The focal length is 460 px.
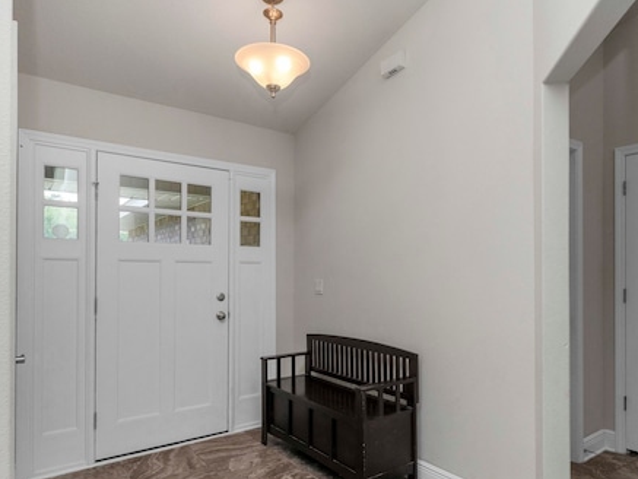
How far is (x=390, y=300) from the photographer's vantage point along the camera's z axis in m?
2.87

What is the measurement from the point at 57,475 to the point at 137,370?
73 centimetres

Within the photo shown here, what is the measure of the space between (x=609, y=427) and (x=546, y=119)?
229 centimetres

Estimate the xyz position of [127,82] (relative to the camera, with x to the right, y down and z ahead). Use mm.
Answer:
(-1254, -1041, 3241)

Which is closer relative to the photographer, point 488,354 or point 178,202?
point 488,354

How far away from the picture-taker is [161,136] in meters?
3.53

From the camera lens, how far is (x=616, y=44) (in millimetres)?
2864

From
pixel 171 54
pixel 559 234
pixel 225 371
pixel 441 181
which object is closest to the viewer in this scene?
pixel 559 234

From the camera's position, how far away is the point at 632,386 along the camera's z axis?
278 centimetres

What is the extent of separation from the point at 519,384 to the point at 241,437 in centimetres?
226

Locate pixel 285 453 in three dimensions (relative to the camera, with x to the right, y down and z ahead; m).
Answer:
(-0.22, 1.46, 3.13)

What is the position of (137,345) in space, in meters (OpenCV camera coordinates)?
(-1.24, 0.74, 3.32)

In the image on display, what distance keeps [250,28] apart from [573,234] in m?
2.39

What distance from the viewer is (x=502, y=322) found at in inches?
82.3

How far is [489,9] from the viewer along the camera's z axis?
2.22m

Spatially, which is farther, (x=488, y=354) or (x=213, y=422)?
(x=213, y=422)

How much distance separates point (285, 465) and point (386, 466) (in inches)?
31.5

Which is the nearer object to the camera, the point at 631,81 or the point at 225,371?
the point at 631,81

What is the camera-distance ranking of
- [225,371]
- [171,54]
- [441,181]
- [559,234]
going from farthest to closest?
[225,371] > [171,54] > [441,181] > [559,234]

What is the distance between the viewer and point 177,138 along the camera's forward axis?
358 cm

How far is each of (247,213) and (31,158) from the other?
56.8 inches

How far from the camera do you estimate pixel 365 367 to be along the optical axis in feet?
9.56

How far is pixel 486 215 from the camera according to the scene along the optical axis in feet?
7.23
